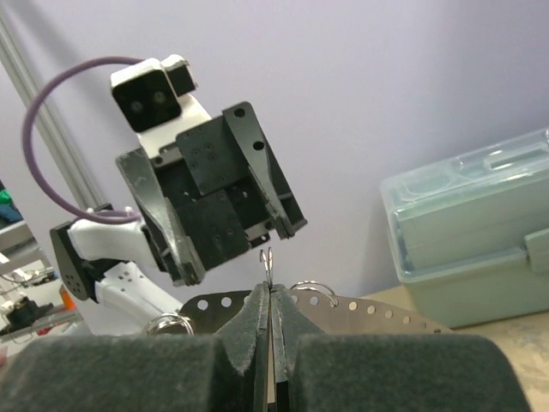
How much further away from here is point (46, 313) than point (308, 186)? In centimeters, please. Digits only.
79.3

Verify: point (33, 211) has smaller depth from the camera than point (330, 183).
no

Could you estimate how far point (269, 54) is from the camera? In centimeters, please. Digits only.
67.5

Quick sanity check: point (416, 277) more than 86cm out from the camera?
no

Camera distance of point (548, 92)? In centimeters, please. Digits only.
63.9

